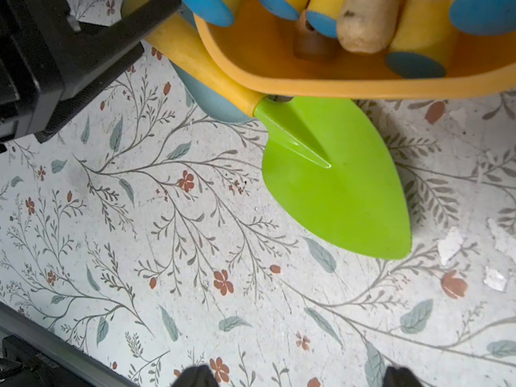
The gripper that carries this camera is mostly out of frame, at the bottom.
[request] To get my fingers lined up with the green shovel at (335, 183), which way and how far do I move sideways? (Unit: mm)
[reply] Right by 19 millimetres
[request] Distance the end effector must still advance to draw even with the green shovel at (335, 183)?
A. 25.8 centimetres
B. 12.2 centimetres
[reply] B. 12.2 centimetres
